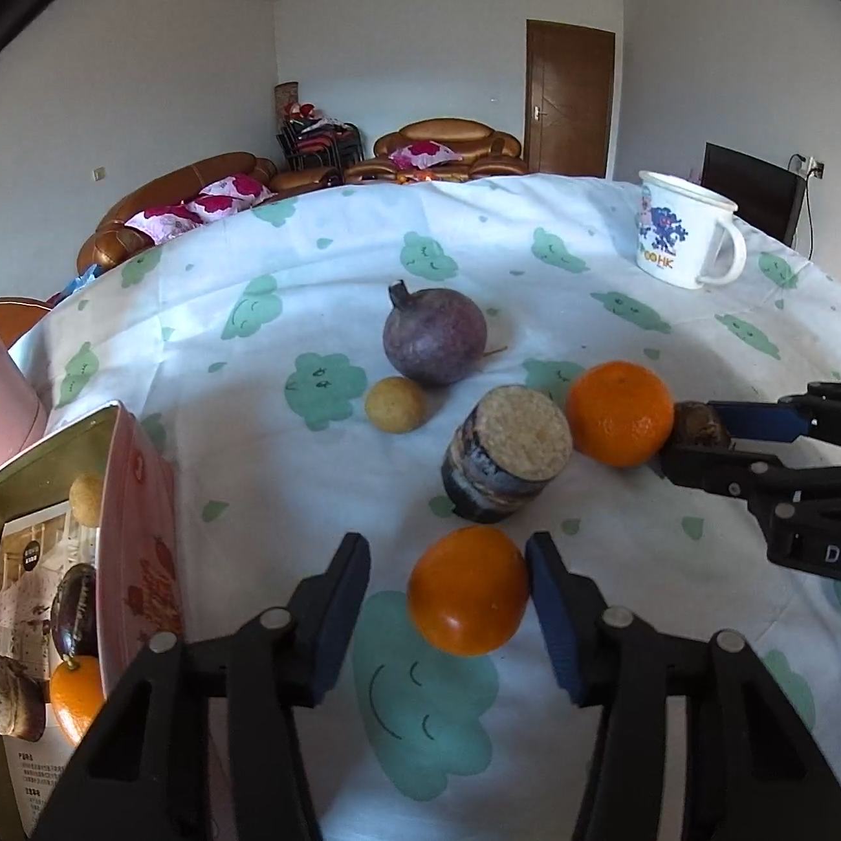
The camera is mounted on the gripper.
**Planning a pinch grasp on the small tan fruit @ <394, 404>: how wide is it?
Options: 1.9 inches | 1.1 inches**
1.1 inches

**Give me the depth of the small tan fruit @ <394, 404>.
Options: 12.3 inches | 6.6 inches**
6.6 inches

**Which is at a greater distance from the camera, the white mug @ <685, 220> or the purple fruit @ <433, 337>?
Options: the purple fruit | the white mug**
the white mug

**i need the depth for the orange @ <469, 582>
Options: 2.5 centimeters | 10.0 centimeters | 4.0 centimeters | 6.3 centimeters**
10.0 centimeters

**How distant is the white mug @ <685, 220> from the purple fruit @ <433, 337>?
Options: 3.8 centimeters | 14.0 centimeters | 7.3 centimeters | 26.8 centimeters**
26.8 centimeters

